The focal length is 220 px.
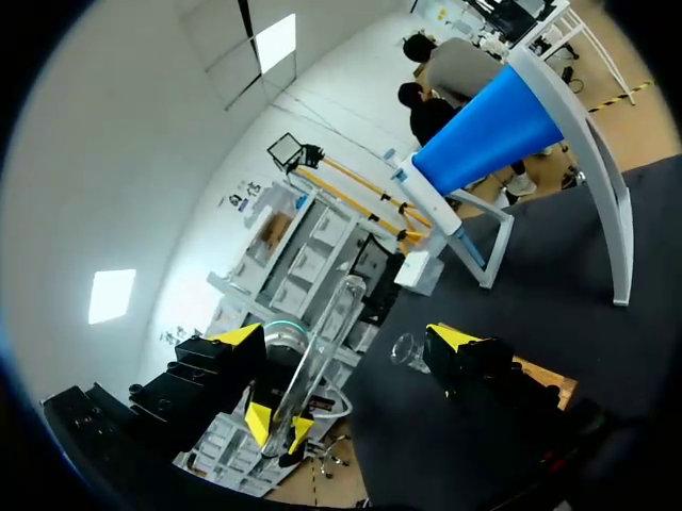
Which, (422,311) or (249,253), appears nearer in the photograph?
(422,311)

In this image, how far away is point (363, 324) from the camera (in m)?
1.985

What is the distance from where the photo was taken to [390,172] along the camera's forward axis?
8.197ft

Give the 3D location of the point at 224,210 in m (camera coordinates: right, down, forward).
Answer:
(-1.379, -0.449, 2.269)

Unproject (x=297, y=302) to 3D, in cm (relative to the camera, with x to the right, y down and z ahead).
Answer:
(-40.6, 45.1, 184.5)

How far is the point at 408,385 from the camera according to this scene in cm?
41.6

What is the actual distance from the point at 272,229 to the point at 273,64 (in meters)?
1.906

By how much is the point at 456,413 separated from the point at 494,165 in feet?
1.179

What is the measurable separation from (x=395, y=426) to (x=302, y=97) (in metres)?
3.218

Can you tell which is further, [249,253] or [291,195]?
[291,195]

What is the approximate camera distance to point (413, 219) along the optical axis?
2.436m

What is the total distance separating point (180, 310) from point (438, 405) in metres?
2.909

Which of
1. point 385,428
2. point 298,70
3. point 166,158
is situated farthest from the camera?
point 298,70

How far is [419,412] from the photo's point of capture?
331mm

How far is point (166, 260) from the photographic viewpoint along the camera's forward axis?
2094 mm

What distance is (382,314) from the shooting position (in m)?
1.531

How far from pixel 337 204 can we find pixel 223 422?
8.931 ft

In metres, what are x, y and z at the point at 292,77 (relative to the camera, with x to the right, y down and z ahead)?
(-0.719, -2.339, 2.323)

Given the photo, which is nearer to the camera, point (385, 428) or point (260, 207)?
point (385, 428)

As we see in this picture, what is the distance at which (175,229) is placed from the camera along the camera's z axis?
6.663 ft

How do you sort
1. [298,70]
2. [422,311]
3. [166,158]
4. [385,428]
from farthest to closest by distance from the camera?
[298,70], [166,158], [422,311], [385,428]

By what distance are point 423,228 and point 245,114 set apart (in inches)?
96.66

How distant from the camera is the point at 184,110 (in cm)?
121.7
